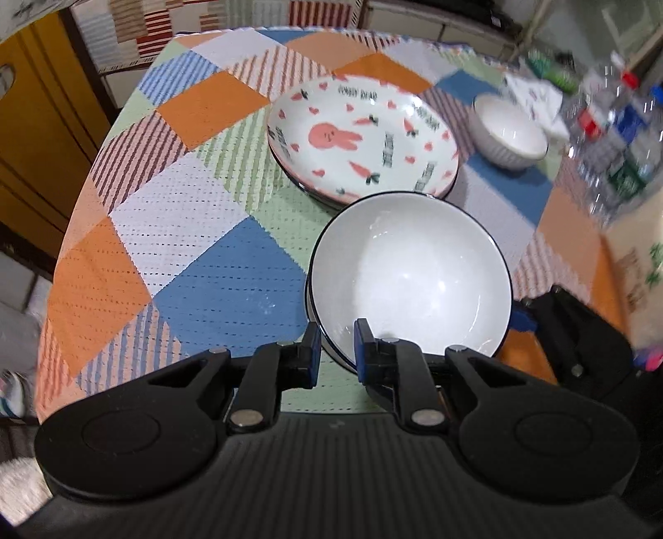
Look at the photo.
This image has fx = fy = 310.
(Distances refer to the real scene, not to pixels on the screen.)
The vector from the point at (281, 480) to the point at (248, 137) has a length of 36 cm.
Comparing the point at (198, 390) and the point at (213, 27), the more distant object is the point at (213, 27).
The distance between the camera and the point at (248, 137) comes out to 34 cm.
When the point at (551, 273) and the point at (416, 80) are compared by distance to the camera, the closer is the point at (551, 273).
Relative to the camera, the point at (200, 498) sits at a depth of 4 cm.
